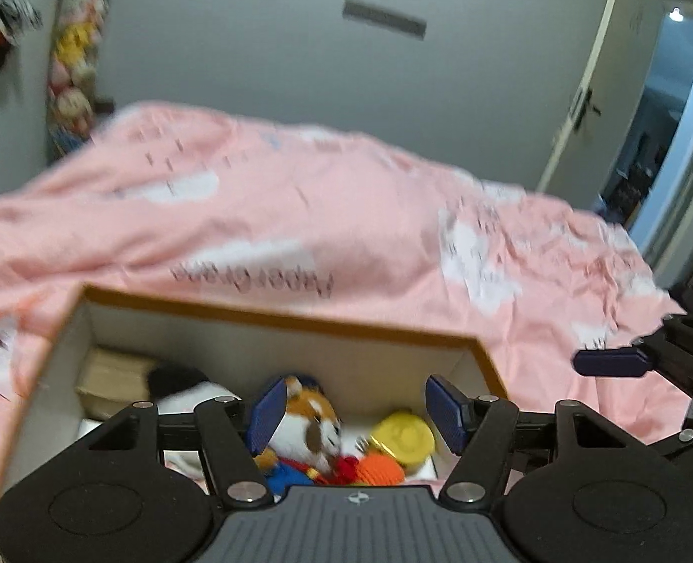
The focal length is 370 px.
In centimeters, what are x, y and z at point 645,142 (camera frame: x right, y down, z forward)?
(352.0, -170.1, 311.5)

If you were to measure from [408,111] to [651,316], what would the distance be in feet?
5.170

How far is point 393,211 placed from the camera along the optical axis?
1.523ft

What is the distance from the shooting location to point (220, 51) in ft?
4.786

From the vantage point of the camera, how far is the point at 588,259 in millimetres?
741

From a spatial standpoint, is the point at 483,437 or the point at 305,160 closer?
the point at 483,437

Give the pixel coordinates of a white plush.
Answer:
(192, 395)

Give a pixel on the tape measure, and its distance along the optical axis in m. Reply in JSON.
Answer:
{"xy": [404, 434], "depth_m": 0.296}

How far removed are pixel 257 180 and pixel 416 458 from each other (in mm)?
396

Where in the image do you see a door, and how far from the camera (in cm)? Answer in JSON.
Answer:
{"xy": [601, 111], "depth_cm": 153.5}

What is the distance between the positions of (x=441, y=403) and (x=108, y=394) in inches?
8.55

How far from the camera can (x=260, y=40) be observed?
1.467m

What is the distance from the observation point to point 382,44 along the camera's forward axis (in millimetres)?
1546

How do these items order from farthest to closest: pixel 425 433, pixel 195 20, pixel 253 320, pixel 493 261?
1. pixel 195 20
2. pixel 493 261
3. pixel 425 433
4. pixel 253 320

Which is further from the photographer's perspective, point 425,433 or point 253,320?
point 425,433

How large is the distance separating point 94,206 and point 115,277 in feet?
0.372

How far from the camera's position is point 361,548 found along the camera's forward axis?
46 mm

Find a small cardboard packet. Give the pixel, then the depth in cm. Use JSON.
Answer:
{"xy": [112, 375], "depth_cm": 21.7}

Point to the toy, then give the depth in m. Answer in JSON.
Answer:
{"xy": [379, 470], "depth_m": 0.247}

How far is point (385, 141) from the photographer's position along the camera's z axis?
1811mm

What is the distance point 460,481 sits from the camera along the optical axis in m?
0.063

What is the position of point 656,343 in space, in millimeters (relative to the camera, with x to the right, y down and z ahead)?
(165, 32, 146)
